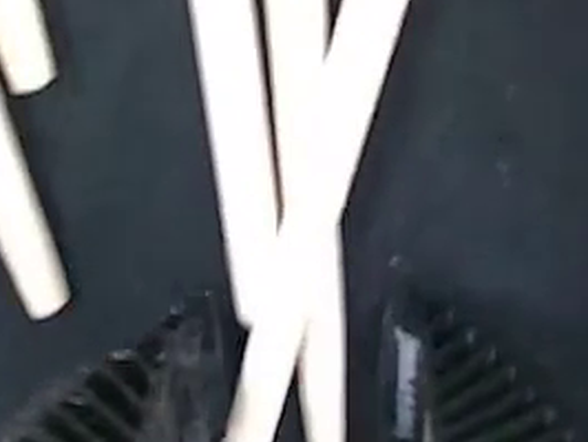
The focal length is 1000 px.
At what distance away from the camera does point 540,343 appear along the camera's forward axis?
125 millimetres

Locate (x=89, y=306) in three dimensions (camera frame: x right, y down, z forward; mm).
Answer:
(-25, 10, 122)

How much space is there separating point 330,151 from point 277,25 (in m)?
0.015

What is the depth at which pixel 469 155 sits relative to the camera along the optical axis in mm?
113

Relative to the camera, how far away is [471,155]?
0.113 m

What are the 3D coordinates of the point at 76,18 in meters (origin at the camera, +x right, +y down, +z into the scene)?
(-0.023, -0.021, 0.106)

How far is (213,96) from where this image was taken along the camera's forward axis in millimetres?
107

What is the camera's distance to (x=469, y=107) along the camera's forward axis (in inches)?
4.35

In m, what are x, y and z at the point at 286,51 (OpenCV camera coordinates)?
(-0.001, -0.018, 0.105)

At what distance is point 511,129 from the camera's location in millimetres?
112

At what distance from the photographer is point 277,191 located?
4.55 inches

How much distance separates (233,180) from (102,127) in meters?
0.016

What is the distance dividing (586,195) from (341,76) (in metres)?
0.033

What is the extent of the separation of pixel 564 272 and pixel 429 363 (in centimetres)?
2.3

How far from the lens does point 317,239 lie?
0.113 meters

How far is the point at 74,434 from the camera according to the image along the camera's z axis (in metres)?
0.102

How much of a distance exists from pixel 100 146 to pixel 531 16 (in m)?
0.049
